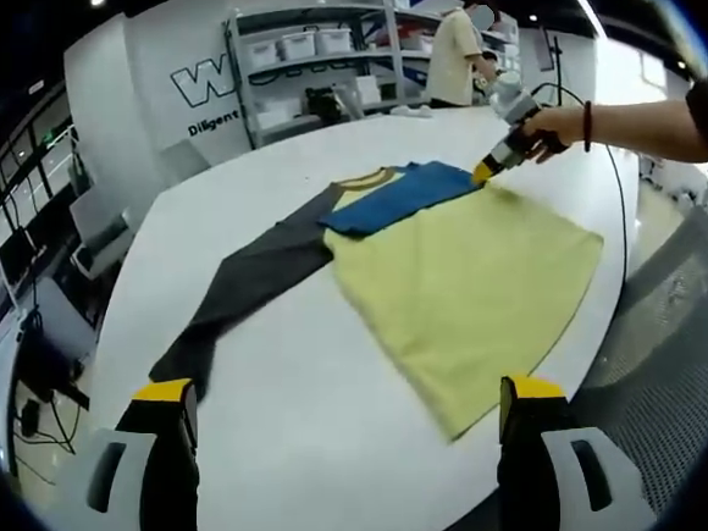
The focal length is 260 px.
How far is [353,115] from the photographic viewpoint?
172.2cm

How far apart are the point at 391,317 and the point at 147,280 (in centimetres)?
41.7

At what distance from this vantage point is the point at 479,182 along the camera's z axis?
415mm

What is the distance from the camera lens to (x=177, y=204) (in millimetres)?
634

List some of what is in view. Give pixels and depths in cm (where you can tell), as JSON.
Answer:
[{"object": "person", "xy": [457, 54]}, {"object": "white table", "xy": [296, 390], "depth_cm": 19.2}, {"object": "dark grey sleeve", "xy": [253, 280], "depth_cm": 30.0}]

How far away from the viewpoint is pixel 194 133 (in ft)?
6.365

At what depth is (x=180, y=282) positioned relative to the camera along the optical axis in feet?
1.078

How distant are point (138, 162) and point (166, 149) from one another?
1.752 ft

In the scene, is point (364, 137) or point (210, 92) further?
point (210, 92)

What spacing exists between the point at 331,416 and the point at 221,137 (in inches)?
107.04

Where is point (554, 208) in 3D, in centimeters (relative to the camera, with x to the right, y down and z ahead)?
(35.1, -10.1, 34.4)

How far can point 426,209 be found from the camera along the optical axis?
374 mm

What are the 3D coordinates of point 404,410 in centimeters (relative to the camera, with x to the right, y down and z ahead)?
(3.8, 10.7, 16.8)

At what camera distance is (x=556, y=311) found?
0.202m

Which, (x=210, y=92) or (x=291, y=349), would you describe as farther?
(x=210, y=92)

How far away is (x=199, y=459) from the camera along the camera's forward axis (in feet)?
0.460

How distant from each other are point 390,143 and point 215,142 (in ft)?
7.242

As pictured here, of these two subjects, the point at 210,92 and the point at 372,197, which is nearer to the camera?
the point at 372,197
